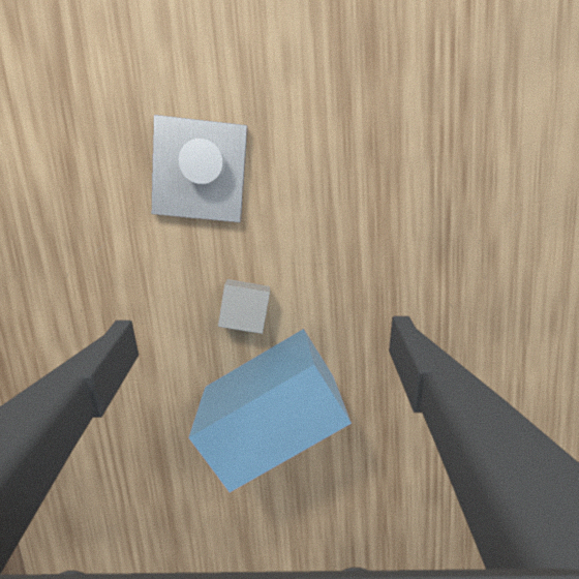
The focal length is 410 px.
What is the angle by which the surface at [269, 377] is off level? 90 degrees
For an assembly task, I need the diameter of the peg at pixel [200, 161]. 1.2in
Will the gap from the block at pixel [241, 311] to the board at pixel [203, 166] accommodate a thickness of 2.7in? no
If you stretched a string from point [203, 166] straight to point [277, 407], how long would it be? 6.9in
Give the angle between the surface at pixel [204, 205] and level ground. 0 degrees
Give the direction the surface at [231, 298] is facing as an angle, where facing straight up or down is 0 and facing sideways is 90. 0 degrees
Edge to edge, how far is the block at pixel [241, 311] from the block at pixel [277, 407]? 0.8in
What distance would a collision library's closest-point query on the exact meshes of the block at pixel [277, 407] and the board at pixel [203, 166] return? 4.1in
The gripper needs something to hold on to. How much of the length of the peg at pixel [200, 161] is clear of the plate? 0.7in
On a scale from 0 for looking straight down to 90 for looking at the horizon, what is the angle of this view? 13 degrees
